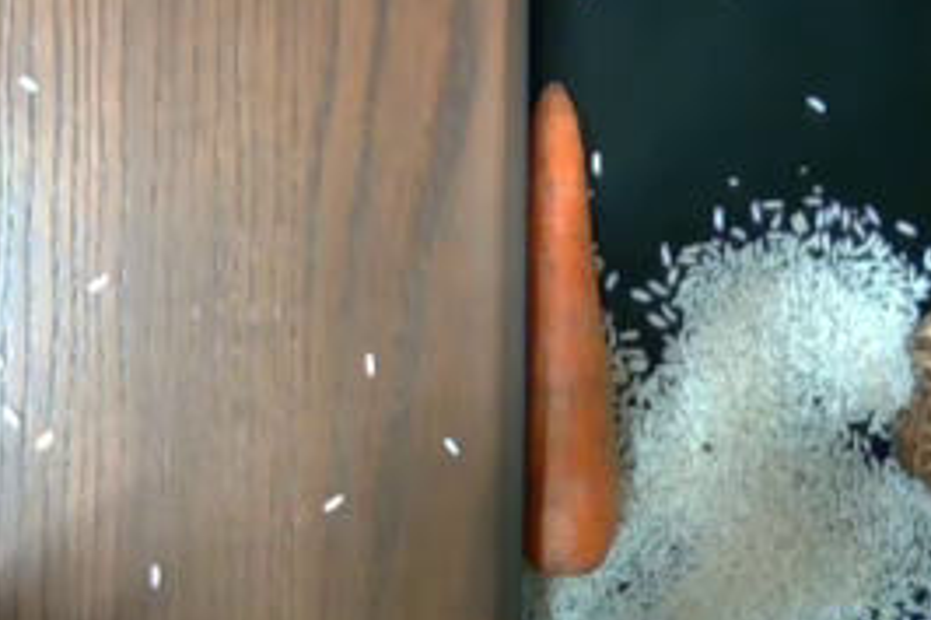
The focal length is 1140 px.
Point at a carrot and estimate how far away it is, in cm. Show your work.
Location: (568, 415)
Edges: (571, 572), (576, 114)
Span in pixels = √((576 − 571)² + (572 − 114)²) = 458 px
True span ≈ 12.7 cm
Distance = focal length × true span / span in pixels = 1140 × 12.7 / 458 = 31.6 cm
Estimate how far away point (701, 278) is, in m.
0.340
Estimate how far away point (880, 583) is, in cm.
36.1
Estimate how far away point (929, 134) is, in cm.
35.4
